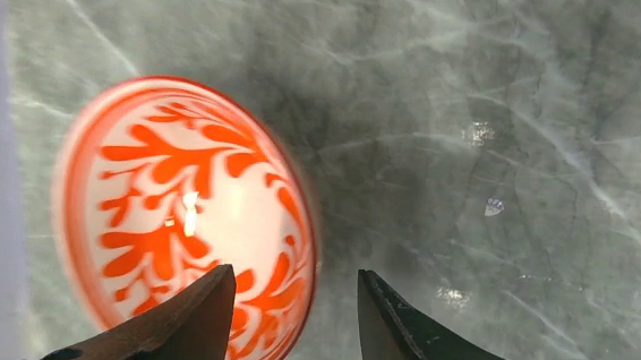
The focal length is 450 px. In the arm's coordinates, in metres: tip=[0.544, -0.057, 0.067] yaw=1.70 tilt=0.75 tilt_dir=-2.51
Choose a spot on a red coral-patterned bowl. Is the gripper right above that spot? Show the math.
Red coral-patterned bowl: at (174, 186)
Going straight down, the gripper lands at: (349, 241)
Offset right in the image ≈ -0.075 m
Offset up in the image ≈ 0.022 m
Image right, in the arm's axes = (cos(yaw), sin(yaw)) = (cos(1.70), sin(1.70)) = (-0.129, 0.992)
Image up, in the arm's axes = (-sin(yaw), cos(yaw)) = (-0.992, -0.129)
Move = offset right × image right + offset up × image up = -0.075 × (-0.129, 0.992) + 0.022 × (-0.992, -0.129) = (-0.012, -0.077) m
New position = tip + move = (0.544, -0.057) + (-0.012, -0.077) = (0.532, -0.134) m
Distance to move = √((-0.012)² + (-0.077)²) = 0.078 m
Lined up (within 0.02 m)? 0.078 ≥ 0.02, so no
